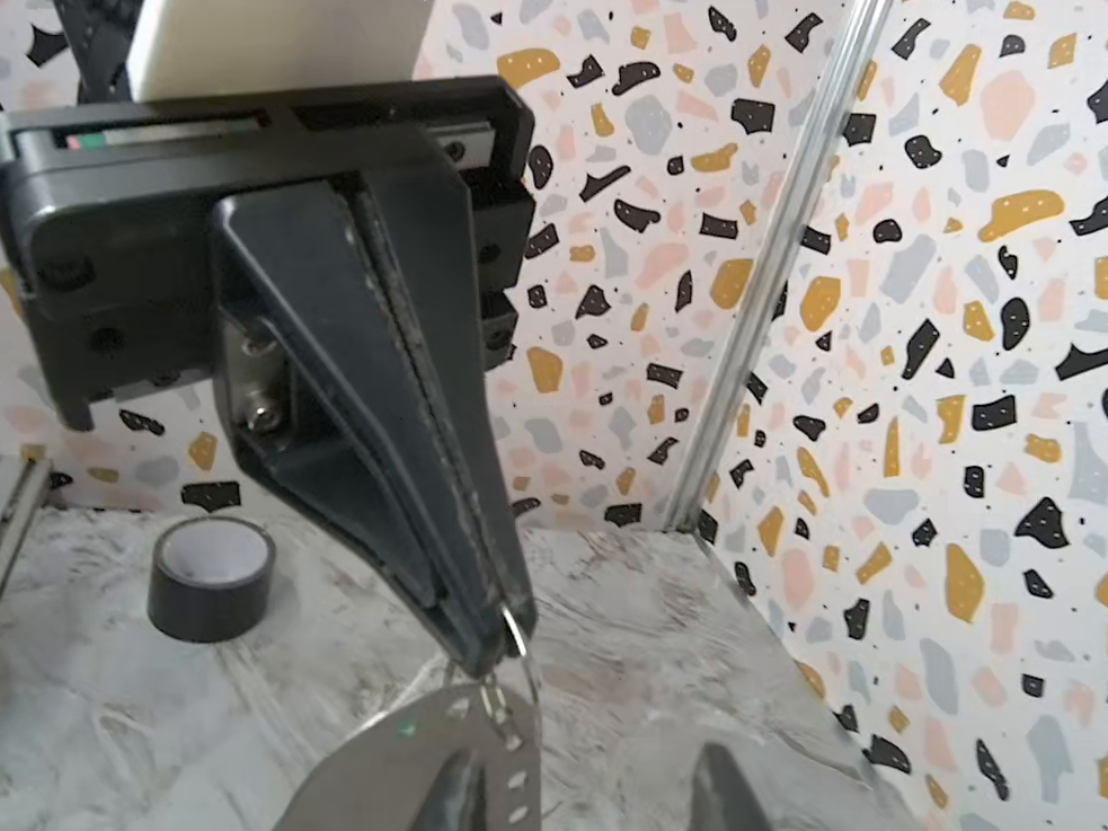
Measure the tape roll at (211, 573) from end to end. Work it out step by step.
Physical span ≈ 9.9 cm
Opposite edges: (201, 642), (219, 515)
Apparent span = sqrt((219 - 201)^2 + (642 - 515)^2) = 128 px
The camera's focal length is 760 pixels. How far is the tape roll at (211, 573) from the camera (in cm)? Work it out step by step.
Distance = focal length * physical span / apparent span = 760 * 9.9 / 128 = 58.8 cm
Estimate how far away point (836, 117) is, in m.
0.884
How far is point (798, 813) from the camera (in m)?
0.636
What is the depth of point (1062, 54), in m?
0.669
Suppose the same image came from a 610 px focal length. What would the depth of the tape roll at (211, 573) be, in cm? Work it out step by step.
Distance = focal length * physical span / apparent span = 610 * 9.9 / 128 = 47.2 cm
